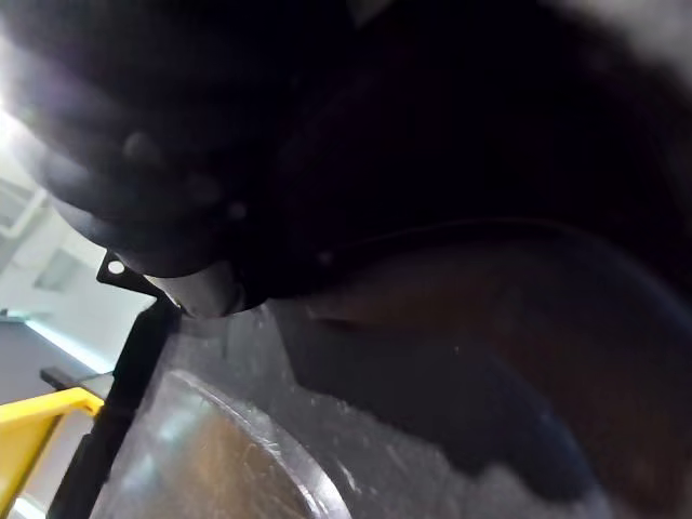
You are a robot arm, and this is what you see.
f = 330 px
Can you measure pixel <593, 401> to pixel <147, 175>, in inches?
about 3.6 inches
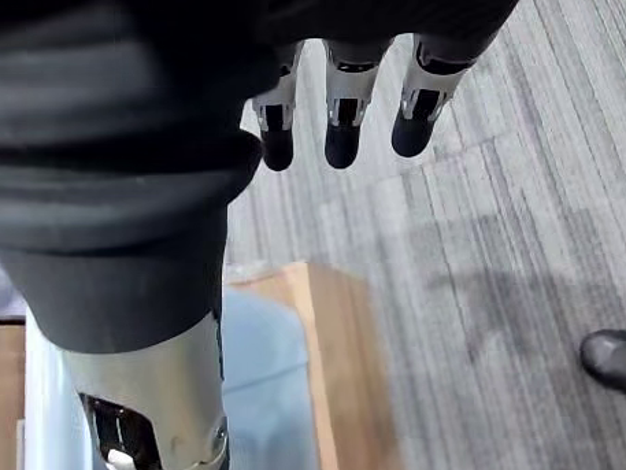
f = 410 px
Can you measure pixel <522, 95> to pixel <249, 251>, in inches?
about 19.0 inches
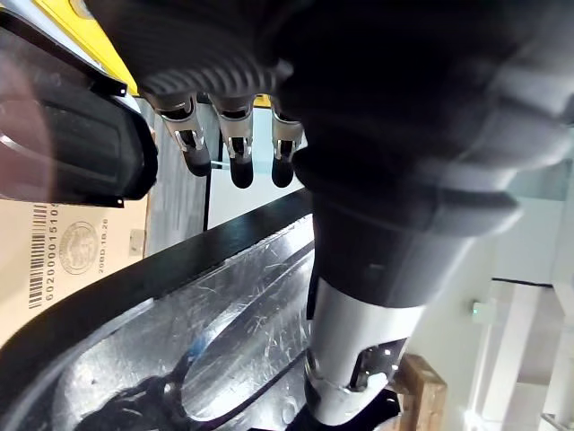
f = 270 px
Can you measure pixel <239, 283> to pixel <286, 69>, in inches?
about 4.3 inches
